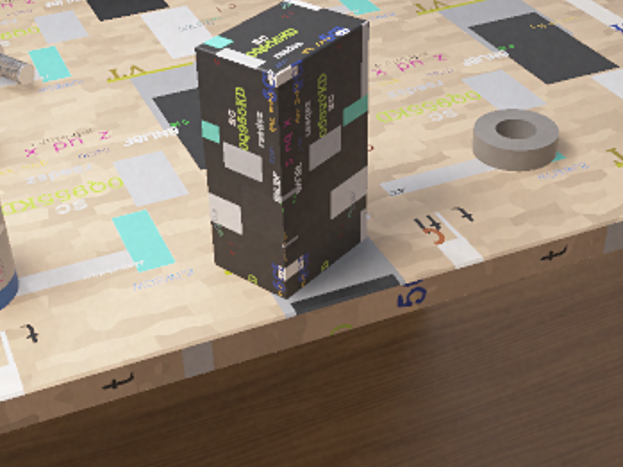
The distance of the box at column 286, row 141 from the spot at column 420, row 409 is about 108.1 centimeters.
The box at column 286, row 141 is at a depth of 64.4 centimeters.
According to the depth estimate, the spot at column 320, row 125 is 66.7 centimeters from the camera.
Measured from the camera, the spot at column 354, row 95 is 68.6 centimeters away.
